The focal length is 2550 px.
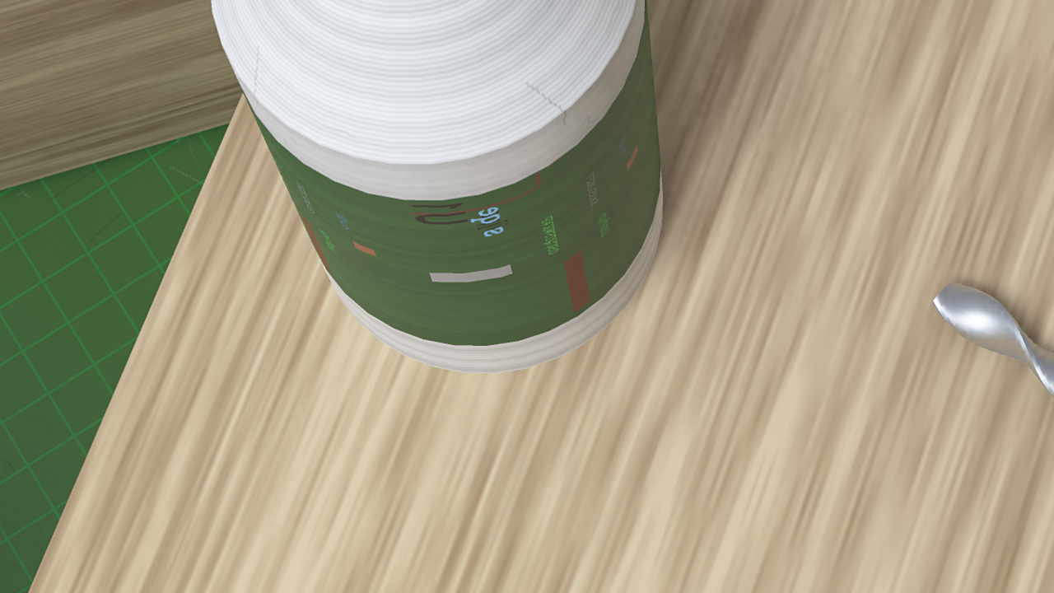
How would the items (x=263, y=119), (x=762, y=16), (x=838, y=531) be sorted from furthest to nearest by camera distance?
(x=762, y=16), (x=838, y=531), (x=263, y=119)

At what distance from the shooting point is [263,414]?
428 millimetres

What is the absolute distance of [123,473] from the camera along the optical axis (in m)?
0.427

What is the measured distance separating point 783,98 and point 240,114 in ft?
0.310

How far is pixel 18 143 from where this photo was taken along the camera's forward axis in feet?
2.365

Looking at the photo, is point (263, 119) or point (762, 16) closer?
point (263, 119)

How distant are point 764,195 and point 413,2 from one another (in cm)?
12.3

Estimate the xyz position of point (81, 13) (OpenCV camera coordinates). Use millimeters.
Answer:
(-116, -73, 663)

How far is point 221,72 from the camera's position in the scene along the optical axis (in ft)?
2.348

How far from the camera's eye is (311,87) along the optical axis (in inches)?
13.30

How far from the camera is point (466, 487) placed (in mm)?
421

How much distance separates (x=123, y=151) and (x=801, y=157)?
350 millimetres

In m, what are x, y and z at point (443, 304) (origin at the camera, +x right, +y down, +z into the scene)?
(-0.013, 0.001, 0.394)

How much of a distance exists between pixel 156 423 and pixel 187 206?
1.045 feet

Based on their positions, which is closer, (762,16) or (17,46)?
(762,16)

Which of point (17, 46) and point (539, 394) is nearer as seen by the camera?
point (539, 394)

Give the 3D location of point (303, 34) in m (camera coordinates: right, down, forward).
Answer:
(-0.029, -0.034, 0.334)

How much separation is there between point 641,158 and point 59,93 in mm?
346

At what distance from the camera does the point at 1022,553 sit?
0.410 meters

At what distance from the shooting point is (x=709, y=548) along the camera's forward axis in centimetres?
41.4

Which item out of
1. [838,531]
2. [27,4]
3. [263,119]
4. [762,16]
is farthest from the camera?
[27,4]

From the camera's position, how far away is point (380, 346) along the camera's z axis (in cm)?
43.0

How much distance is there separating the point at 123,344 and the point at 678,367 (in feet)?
1.099
